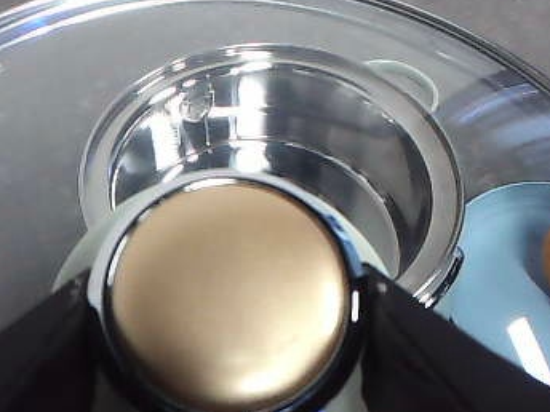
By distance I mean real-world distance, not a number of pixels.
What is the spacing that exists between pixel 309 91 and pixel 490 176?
0.193 metres

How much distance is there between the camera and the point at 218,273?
110 millimetres

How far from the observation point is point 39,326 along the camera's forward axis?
0.343 ft

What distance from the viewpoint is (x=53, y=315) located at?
10.8 centimetres

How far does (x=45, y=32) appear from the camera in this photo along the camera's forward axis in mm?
277

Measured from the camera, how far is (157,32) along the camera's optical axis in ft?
2.336

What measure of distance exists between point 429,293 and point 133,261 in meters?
0.331

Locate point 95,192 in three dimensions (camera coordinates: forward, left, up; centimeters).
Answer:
(43.8, 11.0, 0.8)

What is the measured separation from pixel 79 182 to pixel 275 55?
0.562 ft

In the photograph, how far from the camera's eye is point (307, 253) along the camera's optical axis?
4.42 inches

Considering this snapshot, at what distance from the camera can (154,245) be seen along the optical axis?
112 millimetres

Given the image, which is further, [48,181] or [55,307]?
[48,181]

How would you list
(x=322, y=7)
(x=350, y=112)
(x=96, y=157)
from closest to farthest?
(x=322, y=7) < (x=96, y=157) < (x=350, y=112)

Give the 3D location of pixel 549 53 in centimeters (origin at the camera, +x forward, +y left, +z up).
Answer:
(72.5, -26.9, 15.1)

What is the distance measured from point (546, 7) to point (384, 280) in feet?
2.383

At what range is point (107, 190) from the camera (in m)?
0.447

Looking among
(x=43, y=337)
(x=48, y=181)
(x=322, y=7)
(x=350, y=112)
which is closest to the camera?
(x=43, y=337)

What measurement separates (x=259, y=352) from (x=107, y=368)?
2.3 cm

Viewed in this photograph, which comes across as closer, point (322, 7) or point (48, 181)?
point (322, 7)

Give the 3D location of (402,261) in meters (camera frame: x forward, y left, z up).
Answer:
(0.488, -0.083, -0.036)

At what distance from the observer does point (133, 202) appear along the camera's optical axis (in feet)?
0.391

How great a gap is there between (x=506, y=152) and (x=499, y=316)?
15.8 cm

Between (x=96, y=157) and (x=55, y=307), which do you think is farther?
(x=96, y=157)
